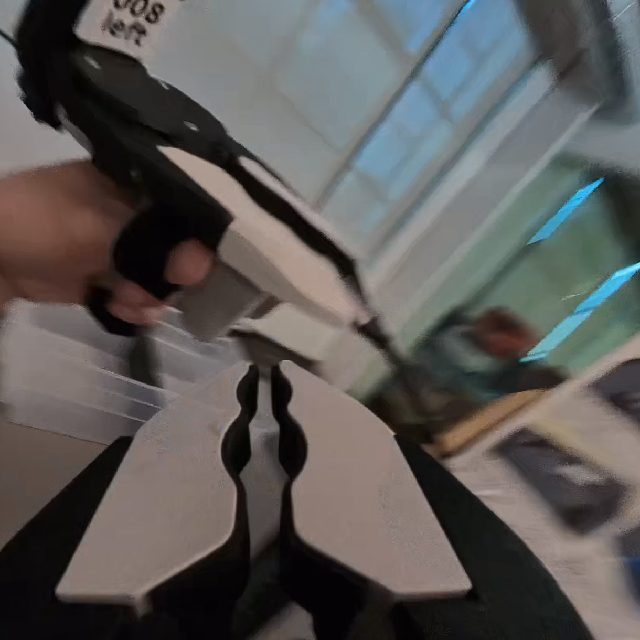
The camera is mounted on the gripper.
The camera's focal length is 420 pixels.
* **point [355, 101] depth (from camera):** 3.11 m
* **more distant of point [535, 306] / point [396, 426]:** point [535, 306]
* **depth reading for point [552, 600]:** 0.06 m
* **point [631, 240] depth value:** 4.85 m
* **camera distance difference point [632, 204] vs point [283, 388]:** 4.26 m
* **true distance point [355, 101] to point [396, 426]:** 2.61 m
